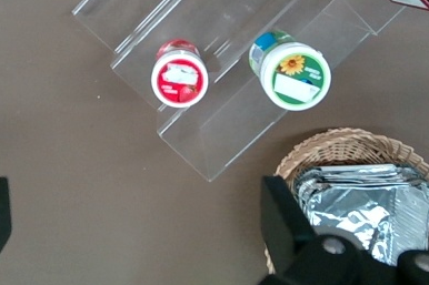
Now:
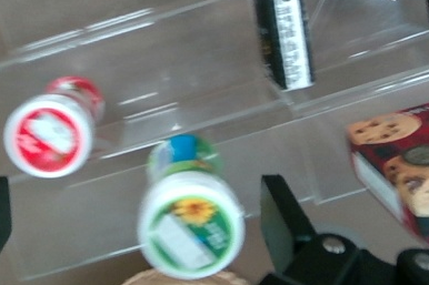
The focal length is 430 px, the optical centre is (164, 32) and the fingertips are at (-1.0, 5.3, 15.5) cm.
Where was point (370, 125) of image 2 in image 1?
out of view
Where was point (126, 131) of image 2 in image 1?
[220, 60]
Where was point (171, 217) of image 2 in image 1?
[281, 75]
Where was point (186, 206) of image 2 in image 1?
[286, 64]
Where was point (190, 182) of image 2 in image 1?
[281, 50]
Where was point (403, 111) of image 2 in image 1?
out of view
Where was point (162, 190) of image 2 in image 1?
[267, 63]
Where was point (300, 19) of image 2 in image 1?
out of view
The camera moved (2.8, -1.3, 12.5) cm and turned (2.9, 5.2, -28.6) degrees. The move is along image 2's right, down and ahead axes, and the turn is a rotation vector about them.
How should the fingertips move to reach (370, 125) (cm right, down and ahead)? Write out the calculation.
In image 1: out of view, so can't triangulate
Estimated depth ≈ 29.3 cm
Right of the camera ≈ 14.2 cm
Down from the camera ≈ 6.4 cm
Offset = (right, down, depth) - fingertips = (14.2, 6.4, 29.3) - (-1.0, 5.3, 15.5) = (15.2, 1.1, 13.8) cm
Would closing now pinch that exact spot? no
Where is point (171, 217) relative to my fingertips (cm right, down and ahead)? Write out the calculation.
In image 1: (281, 75)
Lens distortion: small
Corrected for the turn = (281, 75) rotated by (-2.9, -5.2, 28.6) degrees = (203, 136)
Parallax in y = 136 - 217 = -81 px
Pixels from centre = 136 - 32 = 104 px
Depth = (focal length · move down - pixels from centre · move ahead) / parallax = (430 · (-1.3) - 104 · 12.5) / (-81) = (-559 - 1300) / (-81) = -1859 / (-81) = 23.0 cm
Right of the camera = (x - centre x) · depth / focal length = (171 - 164) · 23.0 / 430 = 0.4 cm
Down from the camera = (y - centre y) · depth / focal length = (217 - 32) · 23.0 / 430 = 9.9 cm
Offset = (right, down, depth) - fingertips = (0.4, 9.9, 23.0) - (-1.0, 5.3, 15.5) = (1.4, 4.6, 7.5) cm
Would closing now pinch that exact spot? no
